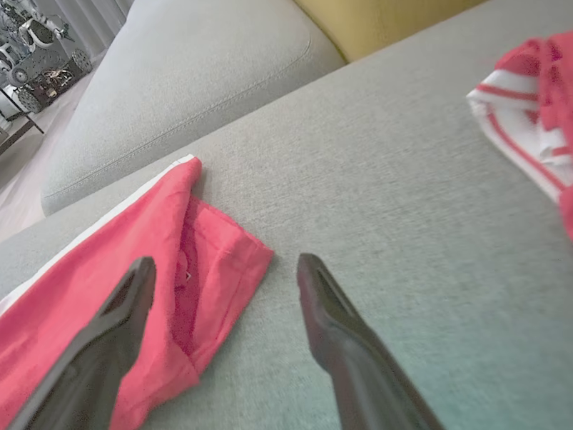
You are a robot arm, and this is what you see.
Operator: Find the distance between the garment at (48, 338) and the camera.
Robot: 19.9 cm
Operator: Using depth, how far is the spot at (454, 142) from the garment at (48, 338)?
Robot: 27.2 cm
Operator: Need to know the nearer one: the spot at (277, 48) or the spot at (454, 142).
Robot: The spot at (454, 142)
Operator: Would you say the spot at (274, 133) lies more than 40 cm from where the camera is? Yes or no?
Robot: No
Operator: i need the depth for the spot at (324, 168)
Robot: 24.1 cm
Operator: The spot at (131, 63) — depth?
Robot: 73.3 cm
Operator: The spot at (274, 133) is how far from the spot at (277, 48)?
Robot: 28.7 cm
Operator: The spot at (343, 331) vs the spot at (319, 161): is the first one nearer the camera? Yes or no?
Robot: Yes
